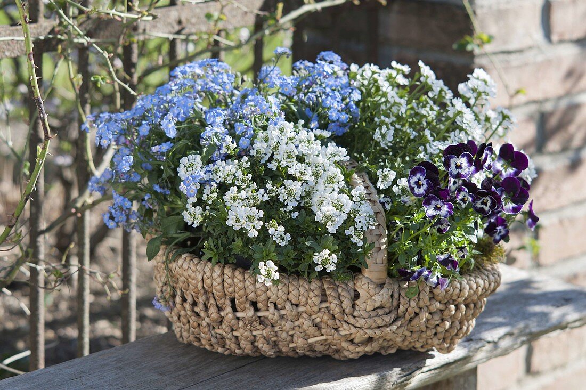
> How far does the camera sit from the cluster of white flowers at pixel (283, 193)? [centimeters]
~111.3 centimetres
> hey which is further back, the planted arrangement or pixel (556, 197)
Pixel (556, 197)
> What's the camera depth reading for pixel (460, 316)? [centimeters]
~117.3 centimetres
> Has the basket handle got more than 200 centimetres of space between it and the camera? Answer yes or no.
No
> camera to the woven basket distance pls
[centimeters]
~112.8 centimetres
> Estimate depth: the cluster of blue flowers at pixel (212, 122). [centimeters]
~114.7 centimetres
